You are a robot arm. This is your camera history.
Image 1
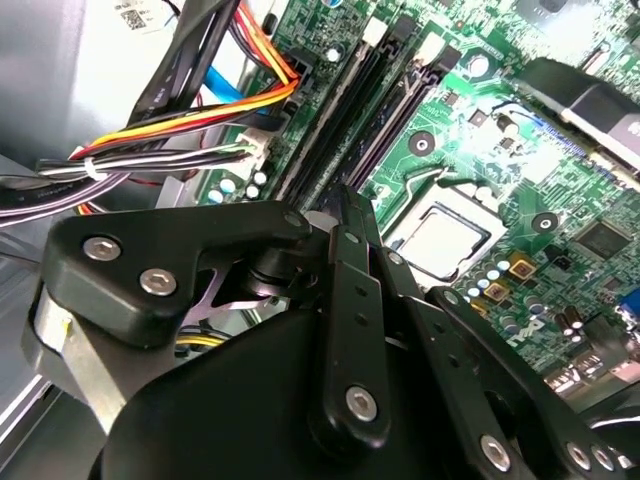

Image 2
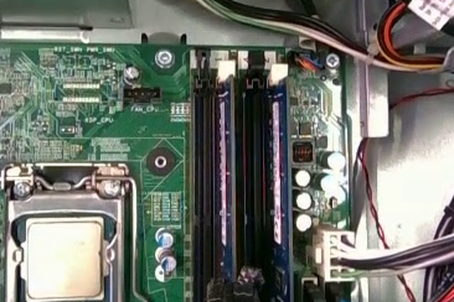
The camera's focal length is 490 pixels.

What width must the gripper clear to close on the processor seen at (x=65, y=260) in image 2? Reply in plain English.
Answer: Around 30 millimetres across.
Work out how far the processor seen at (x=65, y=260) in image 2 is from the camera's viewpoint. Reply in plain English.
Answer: It's about 193 millimetres away.
